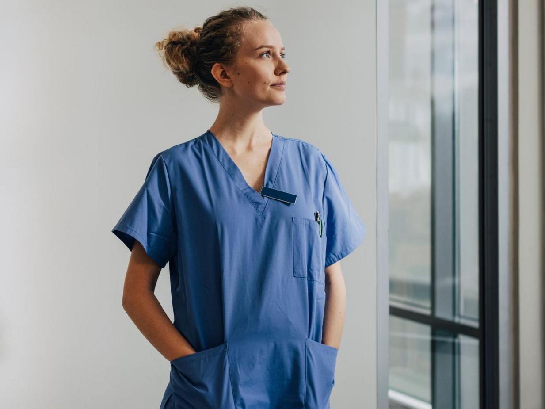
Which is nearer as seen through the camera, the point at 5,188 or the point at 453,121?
the point at 5,188

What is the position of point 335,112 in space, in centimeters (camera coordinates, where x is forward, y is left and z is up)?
(179, -19, 28)

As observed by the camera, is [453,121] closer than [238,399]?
No

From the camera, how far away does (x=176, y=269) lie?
1.13 metres

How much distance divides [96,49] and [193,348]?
859 millimetres

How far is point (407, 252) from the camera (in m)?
2.10

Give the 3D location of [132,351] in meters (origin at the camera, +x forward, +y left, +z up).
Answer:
(1.54, 0.37, -0.39)

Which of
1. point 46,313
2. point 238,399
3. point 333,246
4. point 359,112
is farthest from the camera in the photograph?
point 359,112

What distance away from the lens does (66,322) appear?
1.48 m

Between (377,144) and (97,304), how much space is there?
96 cm

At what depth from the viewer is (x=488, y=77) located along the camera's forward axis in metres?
2.15

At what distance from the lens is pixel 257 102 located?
1.13m

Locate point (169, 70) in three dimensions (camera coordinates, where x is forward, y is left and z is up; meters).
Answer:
(1.58, 0.28, 0.36)

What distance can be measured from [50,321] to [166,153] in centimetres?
62

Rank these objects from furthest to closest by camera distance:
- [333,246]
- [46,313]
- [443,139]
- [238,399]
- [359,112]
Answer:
[443,139]
[359,112]
[46,313]
[333,246]
[238,399]

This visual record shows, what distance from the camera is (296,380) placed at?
1.08m

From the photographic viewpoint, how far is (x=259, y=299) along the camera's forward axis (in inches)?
42.4

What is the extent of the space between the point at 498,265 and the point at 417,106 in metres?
0.64

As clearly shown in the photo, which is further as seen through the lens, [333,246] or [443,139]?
[443,139]

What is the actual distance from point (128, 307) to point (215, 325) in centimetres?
17

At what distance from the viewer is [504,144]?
6.97 ft

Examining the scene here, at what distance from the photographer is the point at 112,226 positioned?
1.53m

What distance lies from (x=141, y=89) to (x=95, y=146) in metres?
0.20
